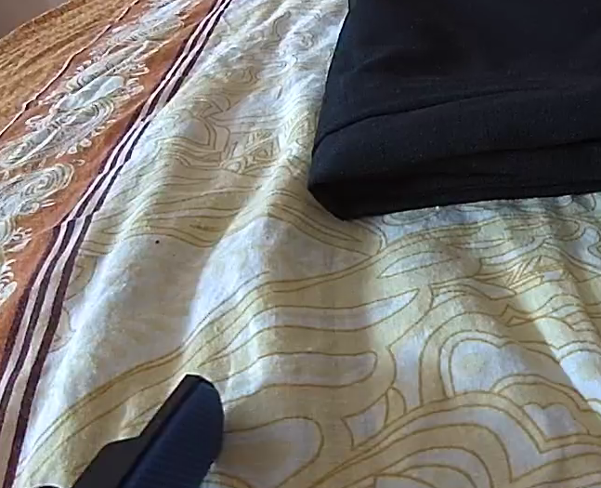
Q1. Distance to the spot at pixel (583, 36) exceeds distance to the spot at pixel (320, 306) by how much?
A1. 2.1 inches

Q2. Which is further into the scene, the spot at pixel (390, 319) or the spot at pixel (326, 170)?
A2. the spot at pixel (326, 170)

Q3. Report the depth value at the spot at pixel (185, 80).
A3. 11.5 inches

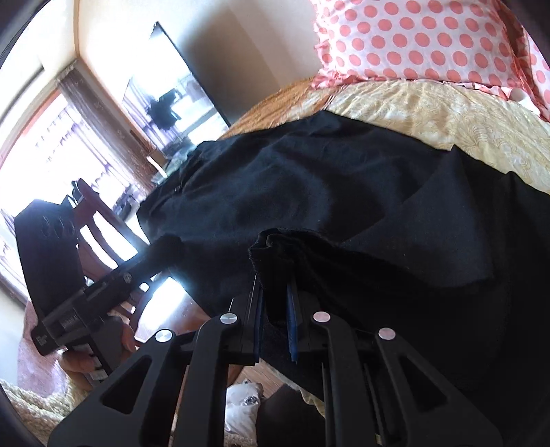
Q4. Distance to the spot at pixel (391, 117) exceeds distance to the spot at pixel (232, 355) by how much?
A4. 6.1 inches

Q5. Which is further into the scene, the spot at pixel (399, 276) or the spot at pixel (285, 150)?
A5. the spot at pixel (285, 150)

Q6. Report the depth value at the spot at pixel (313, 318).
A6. 2.8 inches

